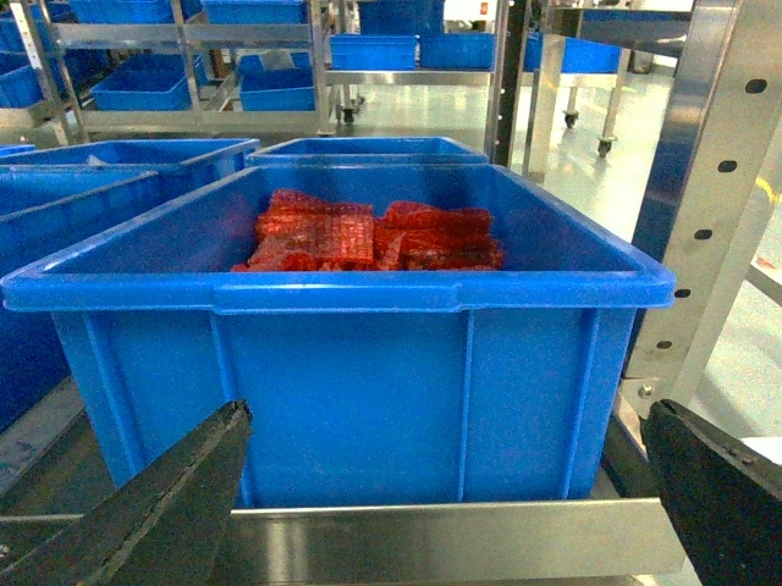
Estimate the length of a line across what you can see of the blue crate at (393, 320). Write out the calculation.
Actual size ≈ 30.8 cm
Opposite edges: (59, 330), (634, 314)
Apparent size = √((634 − 59)² + (330 − 314)²) = 575 px
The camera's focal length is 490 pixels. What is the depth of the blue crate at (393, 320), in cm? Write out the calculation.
Distance from the camera = focal length × actual size / apparent size = 490 × 30.8 / 575 = 26.2 cm
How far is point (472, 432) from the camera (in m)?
0.28
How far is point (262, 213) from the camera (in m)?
0.66
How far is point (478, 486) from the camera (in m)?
0.30
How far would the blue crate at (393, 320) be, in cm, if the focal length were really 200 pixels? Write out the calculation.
Distance from the camera = focal length × actual size / apparent size = 200 × 30.8 / 575 = 10.7 cm
